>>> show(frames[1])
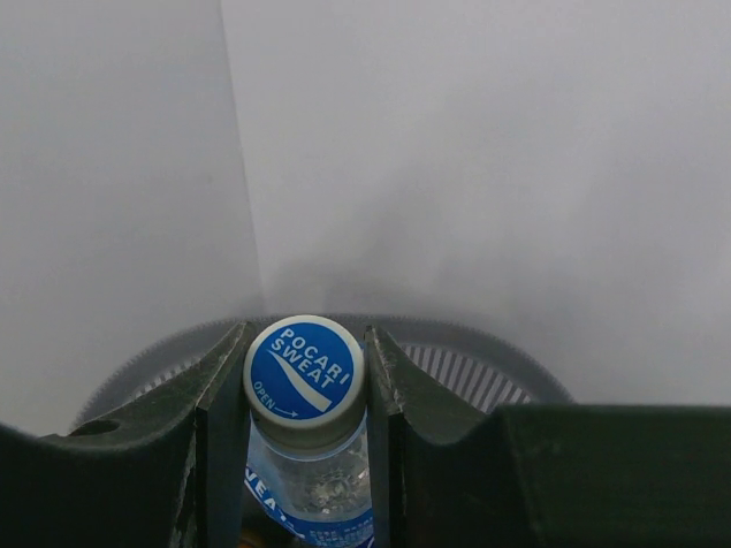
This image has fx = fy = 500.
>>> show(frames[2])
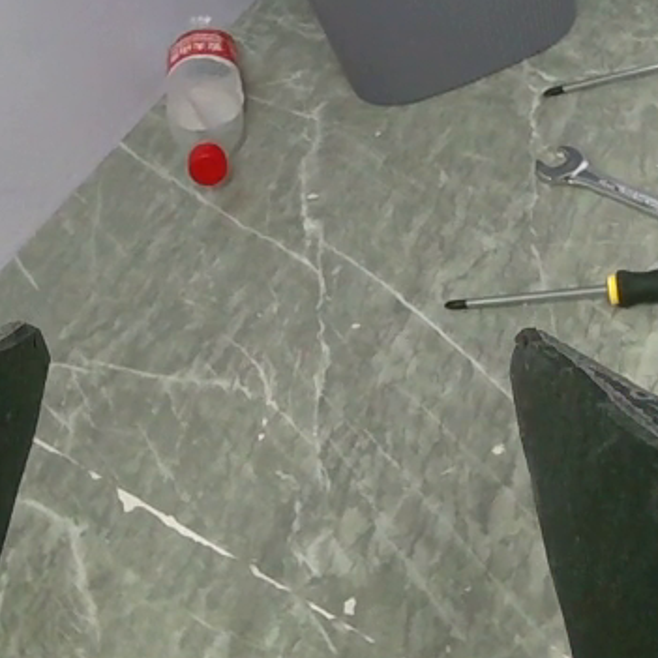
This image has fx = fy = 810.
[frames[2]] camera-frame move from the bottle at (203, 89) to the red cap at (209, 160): 15 mm right, 73 mm down and 82 mm back
